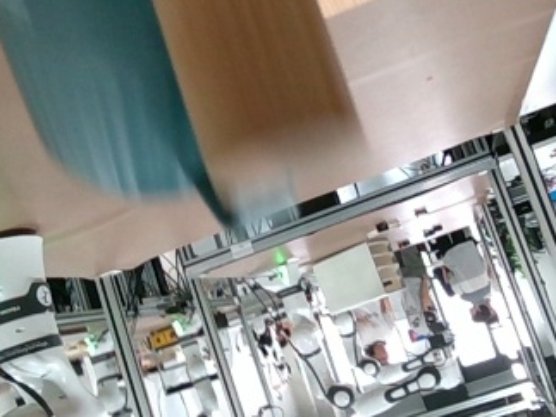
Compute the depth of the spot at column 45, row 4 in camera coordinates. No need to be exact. 136 mm
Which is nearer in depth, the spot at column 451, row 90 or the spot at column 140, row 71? the spot at column 140, row 71
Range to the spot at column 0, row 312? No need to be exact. 1140 mm
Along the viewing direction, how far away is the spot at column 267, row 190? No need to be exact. 109 mm
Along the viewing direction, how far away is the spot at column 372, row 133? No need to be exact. 1317 mm
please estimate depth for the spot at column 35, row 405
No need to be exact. 1089 mm
